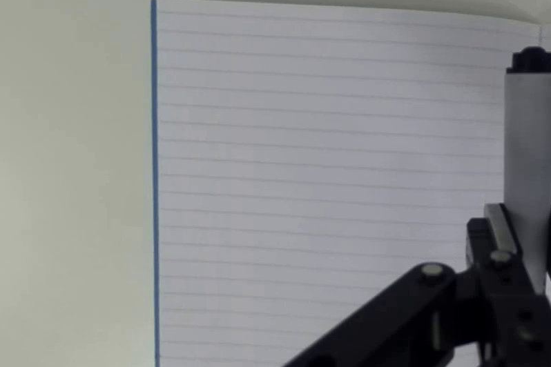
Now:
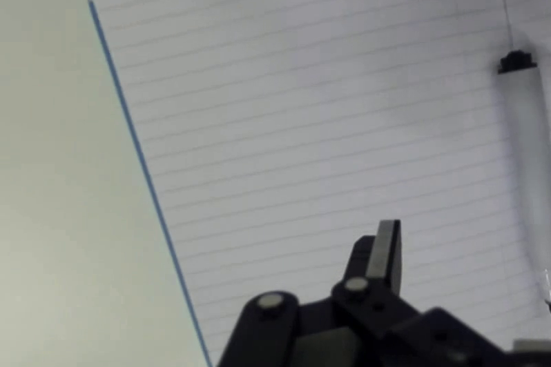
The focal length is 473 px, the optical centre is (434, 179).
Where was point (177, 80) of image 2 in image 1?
[213, 92]
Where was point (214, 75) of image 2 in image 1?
[249, 97]
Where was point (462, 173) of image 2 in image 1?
[452, 244]
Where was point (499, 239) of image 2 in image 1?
hidden
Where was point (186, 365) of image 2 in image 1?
[133, 364]
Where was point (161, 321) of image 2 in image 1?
[123, 314]
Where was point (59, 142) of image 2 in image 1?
[78, 119]
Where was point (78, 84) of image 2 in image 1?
[115, 71]
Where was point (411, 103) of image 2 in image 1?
[423, 170]
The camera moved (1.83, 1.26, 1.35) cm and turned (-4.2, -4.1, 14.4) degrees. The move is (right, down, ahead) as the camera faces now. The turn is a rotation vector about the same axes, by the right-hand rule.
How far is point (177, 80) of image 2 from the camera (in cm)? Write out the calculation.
Same point in image 1: (213, 92)
Lens distortion: small
Corrected for the turn = (213, 92) rotated by (4.2, 4.1, -14.4) degrees = (232, 112)
Parallax in x = 232 - 177 = 55 px
Pixels from centre = 232 - 434 = -202 px
Depth = (focal length * move right - pixels from centre * move ahead) / parallax = (473 * 1.83 - (-202) * 1.35) / 55 = (865.59 - (-272.7)) / 55 = 1138.29 / 55 = 20.7 cm
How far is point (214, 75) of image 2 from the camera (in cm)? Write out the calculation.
Same point in image 1: (249, 97)
Lens distortion: small
Corrected for the turn = (249, 97) rotated by (4.2, 4.1, -14.4) degrees = (266, 108)
Parallax in x = 266 - 214 = 52 px
Pixels from centre = 266 - 434 = -168 px
Depth = (focal length * move right - pixels from centre * move ahead) / parallax = (473 * 1.83 - (-168) * 1.35) / 52 = (865.59 - (-226.8)) / 52 = 1092.39 / 52 = 21.0 cm
